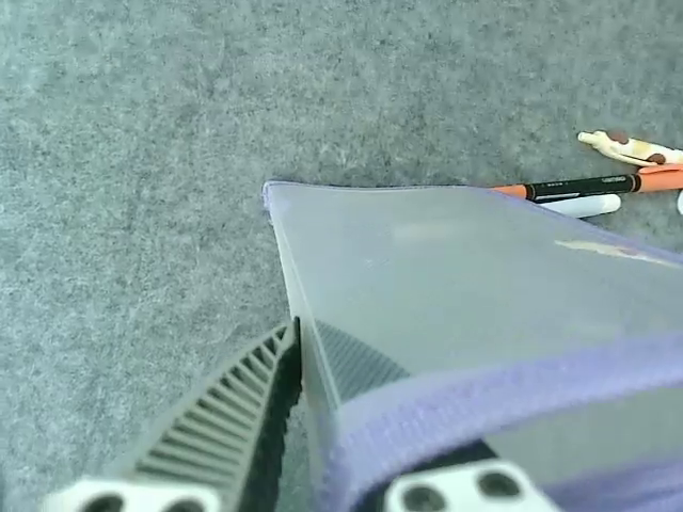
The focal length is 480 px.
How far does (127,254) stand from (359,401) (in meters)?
0.17

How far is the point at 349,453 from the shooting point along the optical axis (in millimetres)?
86

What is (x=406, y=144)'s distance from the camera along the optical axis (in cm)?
25.2

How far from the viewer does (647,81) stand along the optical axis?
27.5 centimetres

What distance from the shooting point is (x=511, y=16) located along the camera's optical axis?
0.26 m

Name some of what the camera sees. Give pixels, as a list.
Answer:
- pouch (448, 277)

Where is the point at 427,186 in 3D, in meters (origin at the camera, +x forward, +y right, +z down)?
(0.255, 0.047, -0.036)

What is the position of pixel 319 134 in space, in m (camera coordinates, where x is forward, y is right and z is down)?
(0.246, -0.010, -0.061)

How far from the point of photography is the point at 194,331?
0.23m

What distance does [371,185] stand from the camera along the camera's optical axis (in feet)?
0.82

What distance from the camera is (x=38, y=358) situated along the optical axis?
22.1 cm

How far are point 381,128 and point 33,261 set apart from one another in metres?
0.18

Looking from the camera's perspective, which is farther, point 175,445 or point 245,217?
point 245,217

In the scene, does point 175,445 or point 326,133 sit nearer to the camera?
point 175,445

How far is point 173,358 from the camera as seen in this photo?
0.23 m

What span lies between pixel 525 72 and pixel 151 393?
25.2cm

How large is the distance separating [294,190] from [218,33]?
0.09m
